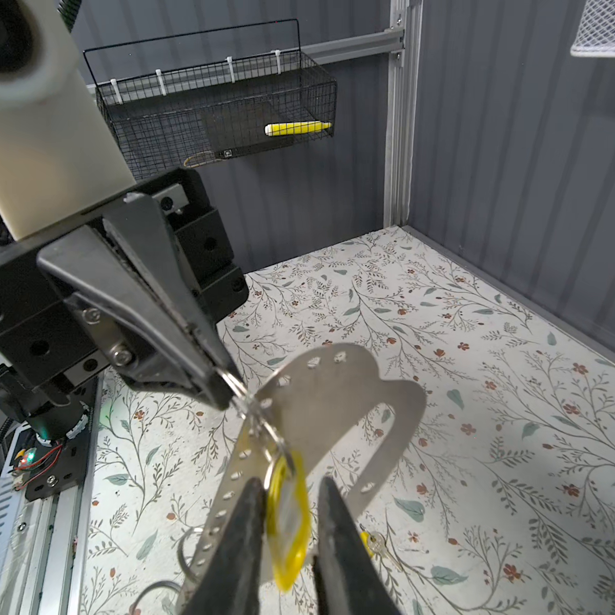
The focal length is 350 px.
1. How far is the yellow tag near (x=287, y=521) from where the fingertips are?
Approximately 6 mm.
